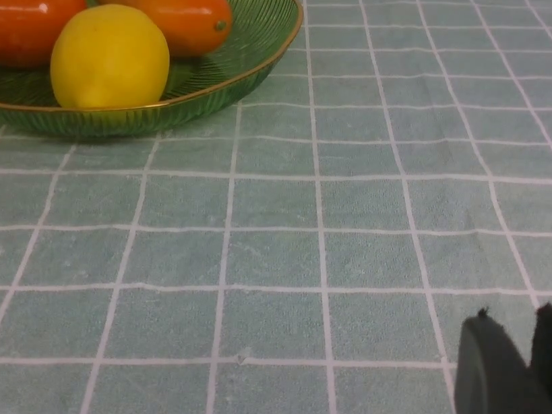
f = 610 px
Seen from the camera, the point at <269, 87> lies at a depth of 16 inches.
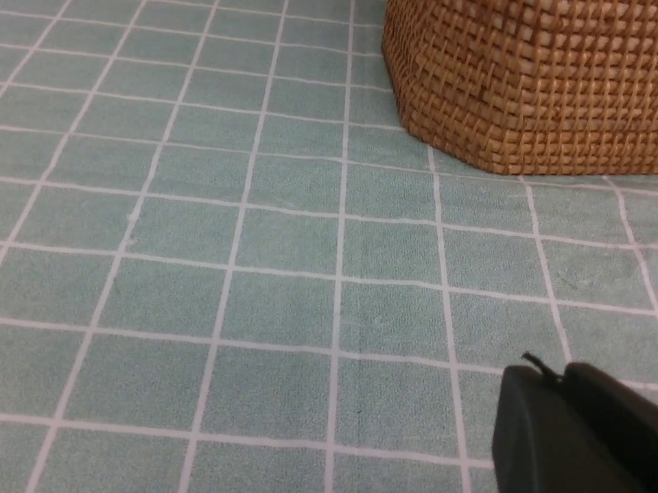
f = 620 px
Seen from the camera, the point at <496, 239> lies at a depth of 12 inches.
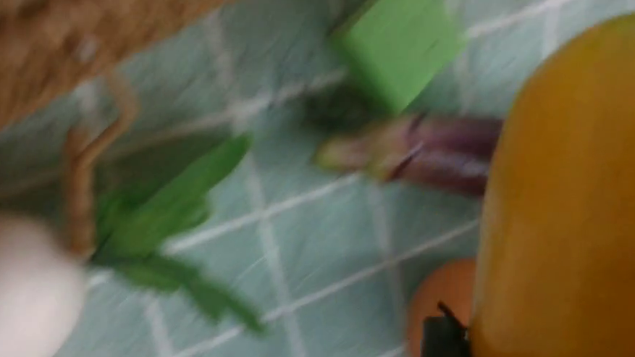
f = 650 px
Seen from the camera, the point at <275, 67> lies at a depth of 11 inches.
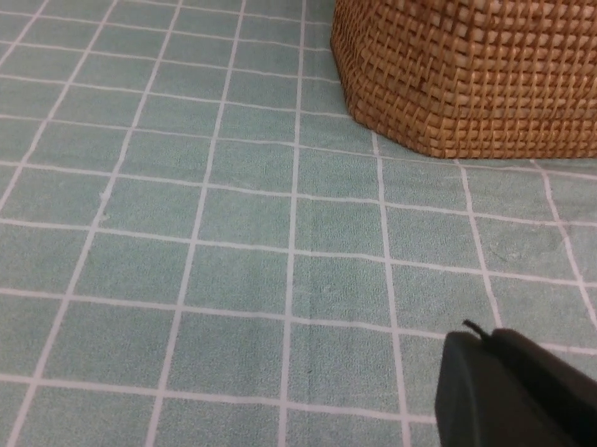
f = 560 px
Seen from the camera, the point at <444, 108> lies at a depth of 13 inches.
